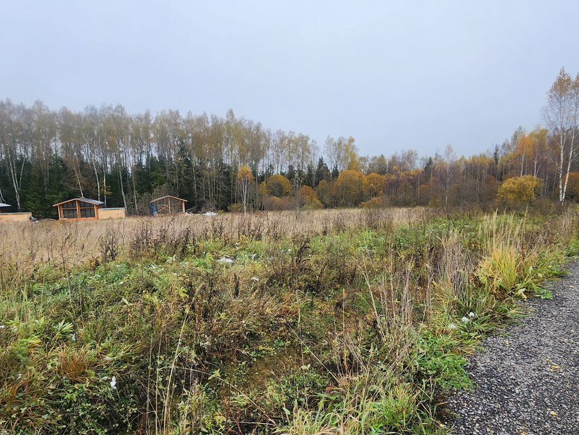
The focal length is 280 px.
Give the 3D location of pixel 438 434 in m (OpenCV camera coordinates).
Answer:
(0.86, 1.24, 1.53)

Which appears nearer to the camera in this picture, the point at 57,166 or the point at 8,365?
the point at 8,365

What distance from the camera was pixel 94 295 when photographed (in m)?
3.60

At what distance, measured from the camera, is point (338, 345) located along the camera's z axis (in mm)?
2231

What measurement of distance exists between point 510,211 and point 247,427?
14907 mm

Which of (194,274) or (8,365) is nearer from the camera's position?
(8,365)

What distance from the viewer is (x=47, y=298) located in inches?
143

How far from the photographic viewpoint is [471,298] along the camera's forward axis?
3.07m

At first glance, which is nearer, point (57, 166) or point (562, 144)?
point (562, 144)

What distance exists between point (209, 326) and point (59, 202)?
41.0 metres

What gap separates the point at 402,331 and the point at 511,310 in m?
1.79

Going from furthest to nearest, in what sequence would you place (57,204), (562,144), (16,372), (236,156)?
(236,156), (57,204), (562,144), (16,372)

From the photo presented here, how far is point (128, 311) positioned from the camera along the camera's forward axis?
124 inches

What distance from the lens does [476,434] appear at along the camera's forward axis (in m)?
1.50

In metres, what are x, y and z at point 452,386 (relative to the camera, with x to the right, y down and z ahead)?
(1.17, 1.20, 1.89)

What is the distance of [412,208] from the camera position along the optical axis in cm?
1490

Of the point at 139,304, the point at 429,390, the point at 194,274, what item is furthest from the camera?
the point at 194,274

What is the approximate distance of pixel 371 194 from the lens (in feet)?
119

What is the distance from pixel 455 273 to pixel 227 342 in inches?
109

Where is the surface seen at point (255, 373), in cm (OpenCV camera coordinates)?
(-27, 134, 245)

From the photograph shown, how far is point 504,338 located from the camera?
2.48m

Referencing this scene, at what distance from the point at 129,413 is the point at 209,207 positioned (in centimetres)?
2492

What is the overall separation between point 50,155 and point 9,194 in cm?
649
